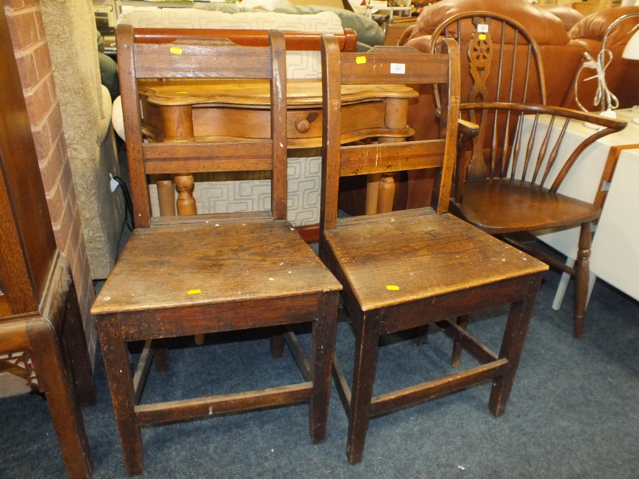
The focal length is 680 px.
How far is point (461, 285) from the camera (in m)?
1.432
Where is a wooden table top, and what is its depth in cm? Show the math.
Position in the image: (258, 92)
Edges: (139, 90), (417, 94)
Size in pixels = √((417 − 139)² + (94 − 90)²) = 278 px
True size ≈ 72.7 cm
Depth = focal length × true size ÷ size in pixels = 680 × 72.7 ÷ 278 = 177.8 cm
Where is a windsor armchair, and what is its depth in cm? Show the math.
Position in the image: (518, 144)
Edges: (477, 11), (577, 336)
Size in pixels = √((577 − 477)² + (336 − 11)²) = 340 px
True size ≈ 102.8 cm
Depth = focal length × true size ÷ size in pixels = 680 × 102.8 ÷ 340 = 205.6 cm
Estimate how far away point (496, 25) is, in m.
2.121
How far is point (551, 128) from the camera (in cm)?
204.5
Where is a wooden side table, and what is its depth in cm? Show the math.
Position in the image: (253, 119)
Edges: (144, 112), (412, 131)
Size in pixels = √((412 − 144)² + (131 − 112)²) = 269 px
True size ≈ 69.7 cm
Depth = focal length × true size ÷ size in pixels = 680 × 69.7 ÷ 269 = 176.2 cm
